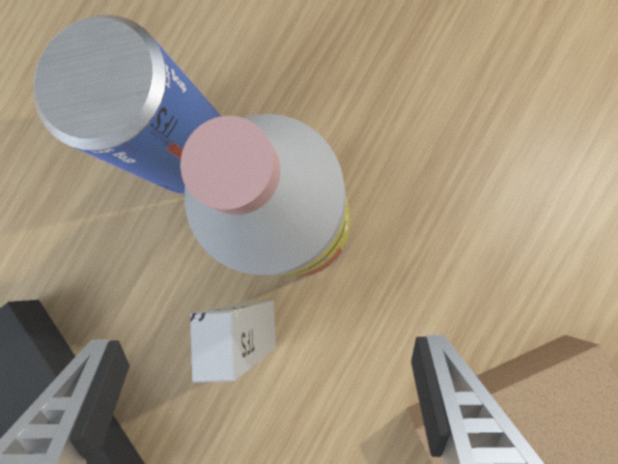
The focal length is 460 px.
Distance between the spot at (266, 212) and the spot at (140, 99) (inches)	4
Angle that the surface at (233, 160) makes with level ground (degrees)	0
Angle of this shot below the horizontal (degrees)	81
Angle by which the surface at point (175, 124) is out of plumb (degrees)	0
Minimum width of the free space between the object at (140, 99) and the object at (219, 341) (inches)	3
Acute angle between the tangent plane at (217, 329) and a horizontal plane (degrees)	0
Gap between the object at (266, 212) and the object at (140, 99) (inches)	1
